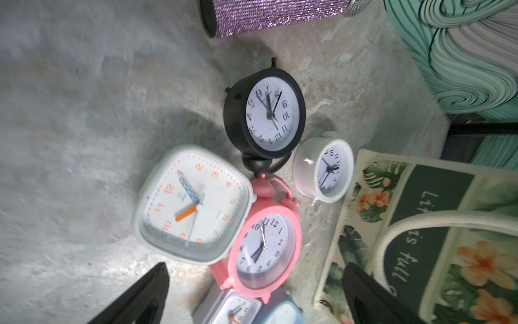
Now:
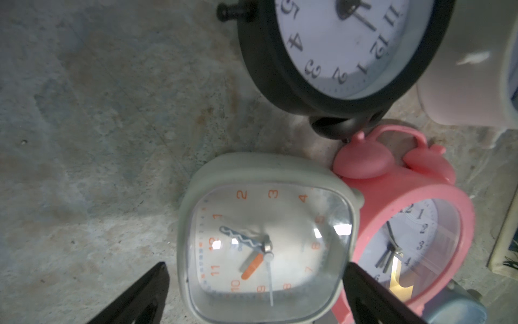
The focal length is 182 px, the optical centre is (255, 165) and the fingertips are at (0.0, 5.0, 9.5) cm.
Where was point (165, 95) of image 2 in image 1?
[177, 101]
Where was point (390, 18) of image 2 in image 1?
[284, 129]
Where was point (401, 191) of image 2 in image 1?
[273, 204]
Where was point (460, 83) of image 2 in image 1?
[304, 170]
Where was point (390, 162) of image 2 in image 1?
[272, 192]
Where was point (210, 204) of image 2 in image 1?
[179, 163]
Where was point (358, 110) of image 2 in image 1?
[267, 154]
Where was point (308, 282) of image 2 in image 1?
[212, 243]
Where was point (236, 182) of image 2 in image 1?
[200, 158]
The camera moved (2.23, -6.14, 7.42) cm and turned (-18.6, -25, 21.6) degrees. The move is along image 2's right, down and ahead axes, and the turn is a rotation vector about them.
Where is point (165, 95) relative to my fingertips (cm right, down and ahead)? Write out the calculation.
In image 1: (177, 101)
Lens distortion: small
With the camera's turn undone = (177, 101) rotated by (18.6, 25, -21.6) degrees = (225, 59)
Parallax in x = 225 - 165 = 60 px
Pixels from centre = 225 - 255 = -30 px
Depth = (focal length · move right - pixels from centre · move ahead) / parallax = (182 · 2.23 - (-30) · 7.42) / 60 = (405.86 - (-222.6)) / 60 = 628.46 / 60 = 10.5 cm
Right of the camera ≈ -5.2 cm
Down from the camera ≈ -3.8 cm
Offset = (right, down, depth) - fingertips = (-5.2, -3.8, 10.5) - (0.0, 5.0, 9.5) = (-5.2, -8.8, 1.0) cm
Between the fingers? no
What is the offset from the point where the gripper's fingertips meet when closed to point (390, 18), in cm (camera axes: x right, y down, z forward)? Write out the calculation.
In image 1: (284, 129)
Lens distortion: small
With the camera's turn undone = (284, 129) rotated by (18.6, 25, -21.6) degrees = (353, 17)
Parallax in x = 353 - 390 = -37 px
Pixels from centre = 353 - 255 = 98 px
Depth = (focal length · move right - pixels from centre · move ahead) / parallax = (182 · 2.23 - 98 · 7.42) / (-37) = (405.86 - 727.16) / (-37) = -321.3 / (-37) = 8.7 cm
Right of the camera ≈ 6.5 cm
Down from the camera ≈ -6.6 cm
Offset = (right, down, depth) - fingertips = (6.5, -6.6, 8.7) - (0.0, 5.0, 9.5) = (6.5, -11.6, -0.8) cm
Between the fingers? no
